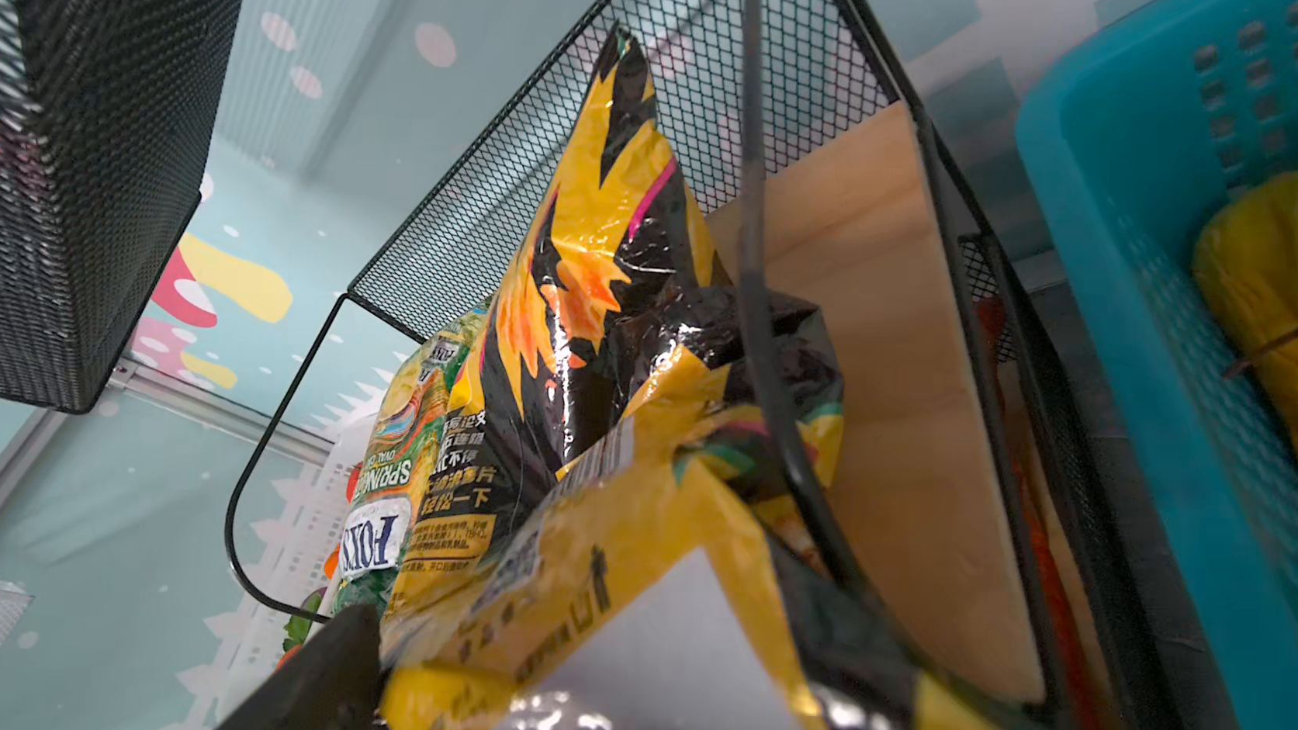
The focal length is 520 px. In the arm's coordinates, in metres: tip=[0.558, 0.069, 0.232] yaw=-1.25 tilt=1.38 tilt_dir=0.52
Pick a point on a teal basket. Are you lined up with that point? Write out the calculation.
Teal basket: at (1197, 102)
Going straight down, the gripper lands at: (738, 694)
Gap right in the image ≈ 0.178 m
Gap up in the image ≈ 0.158 m
Image right, in the arm's axes = (cos(yaw), sin(yaw)) = (cos(-1.25), sin(-1.25)) = (0.315, -0.949)
Image up, in the arm's axes = (-sin(yaw), cos(yaw)) = (0.949, 0.315)
Move = gap right * image right + gap up * image up = 0.178 * (0.315, -0.949) + 0.158 * (0.949, 0.315) = (0.206, -0.119) m
Target = tip + move = (0.558, 0.069) + (0.206, -0.119) = (0.764, -0.050) m
Distance to move = sqrt(0.206^2 + (-0.119)^2) = 0.238 m
Lined up (within 0.02 m)? 0.238 >= 0.02, so no
